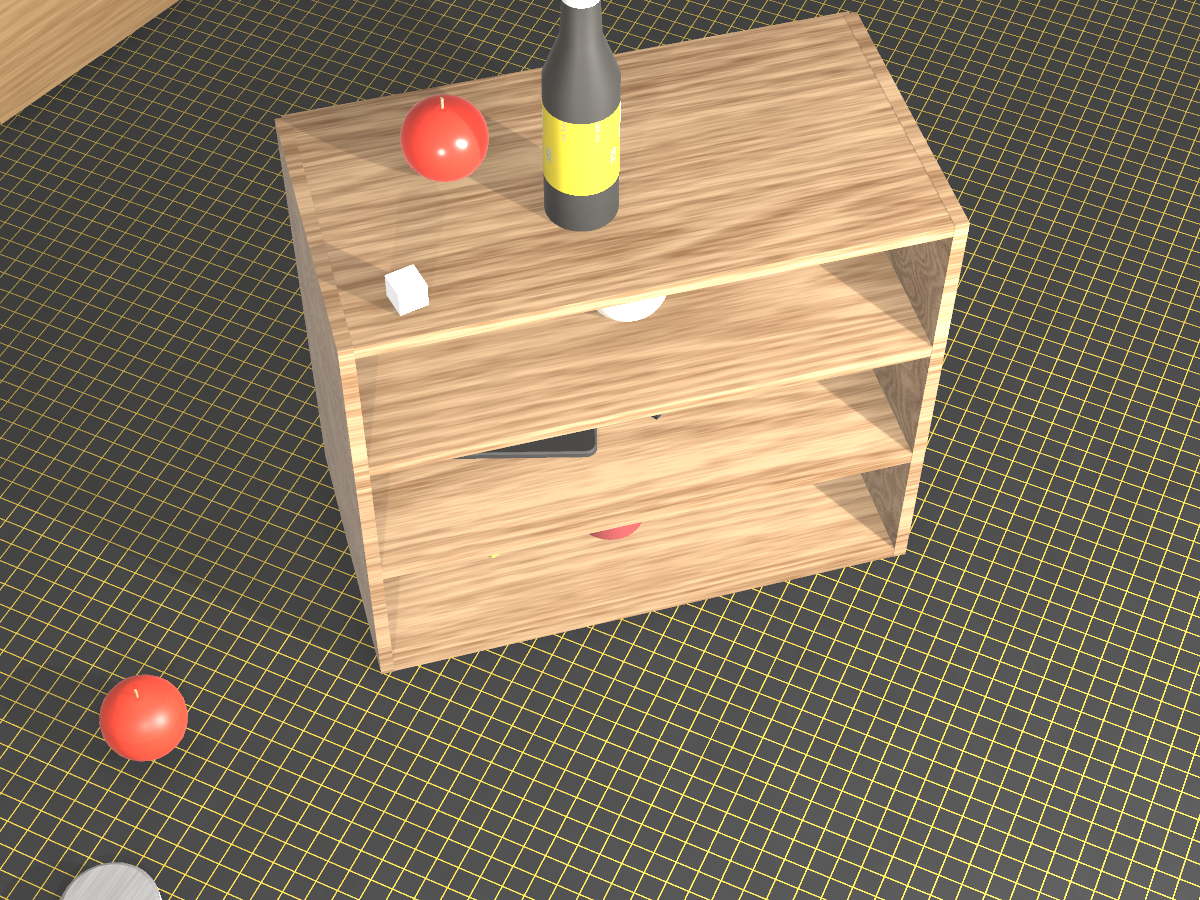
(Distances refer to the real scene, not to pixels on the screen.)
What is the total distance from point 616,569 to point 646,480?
0.485 feet

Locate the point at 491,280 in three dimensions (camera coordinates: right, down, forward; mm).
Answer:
(-84, -132, 1696)

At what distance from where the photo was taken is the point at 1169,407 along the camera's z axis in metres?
2.20

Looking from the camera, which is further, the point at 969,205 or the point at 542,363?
the point at 969,205

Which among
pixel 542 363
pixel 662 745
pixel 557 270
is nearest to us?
pixel 557 270

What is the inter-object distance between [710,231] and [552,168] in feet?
0.46

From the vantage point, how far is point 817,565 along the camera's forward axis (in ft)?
6.77

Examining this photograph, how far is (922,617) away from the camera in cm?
204.3

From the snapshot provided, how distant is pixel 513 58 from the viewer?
2.53 metres

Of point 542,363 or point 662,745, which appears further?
point 662,745

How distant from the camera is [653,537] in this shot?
2084 millimetres

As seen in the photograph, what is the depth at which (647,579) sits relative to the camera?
6.737ft

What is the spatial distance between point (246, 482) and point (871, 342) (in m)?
0.66

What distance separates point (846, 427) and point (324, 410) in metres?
0.48

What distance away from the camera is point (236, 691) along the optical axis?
198.9 centimetres

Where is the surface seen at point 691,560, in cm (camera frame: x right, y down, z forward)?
(8.7, 10.5, 206.7)

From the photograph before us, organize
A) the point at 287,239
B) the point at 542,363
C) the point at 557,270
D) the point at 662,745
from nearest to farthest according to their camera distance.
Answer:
1. the point at 557,270
2. the point at 542,363
3. the point at 662,745
4. the point at 287,239

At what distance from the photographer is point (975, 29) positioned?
256.2 cm

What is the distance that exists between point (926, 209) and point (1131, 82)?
0.87m

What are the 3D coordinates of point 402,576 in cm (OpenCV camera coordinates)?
(-18.6, 11.9, 205.4)

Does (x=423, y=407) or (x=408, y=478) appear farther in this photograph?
(x=408, y=478)

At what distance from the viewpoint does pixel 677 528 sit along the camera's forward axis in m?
2.09

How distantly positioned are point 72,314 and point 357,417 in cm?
67.7
